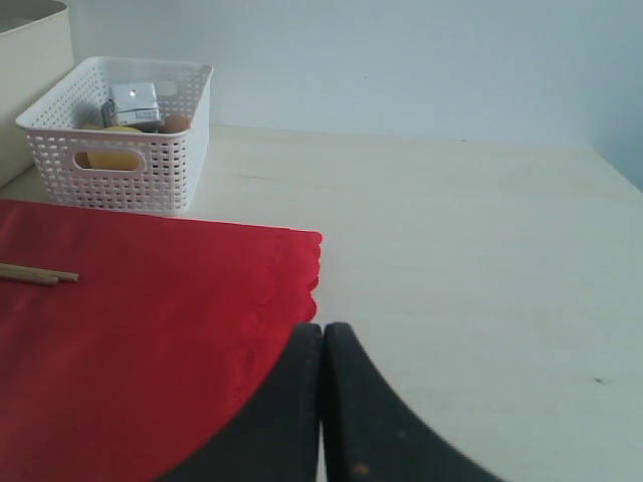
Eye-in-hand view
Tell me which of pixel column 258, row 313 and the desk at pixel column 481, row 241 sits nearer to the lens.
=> Pixel column 258, row 313
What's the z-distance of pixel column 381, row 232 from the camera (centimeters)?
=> ~49 centimeters
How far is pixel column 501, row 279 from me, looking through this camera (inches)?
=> ~17 inches
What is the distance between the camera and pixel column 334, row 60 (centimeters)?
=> ~63 centimeters
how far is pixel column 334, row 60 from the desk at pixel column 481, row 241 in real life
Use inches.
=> ~12 inches
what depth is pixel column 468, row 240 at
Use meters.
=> ~0.49 meters
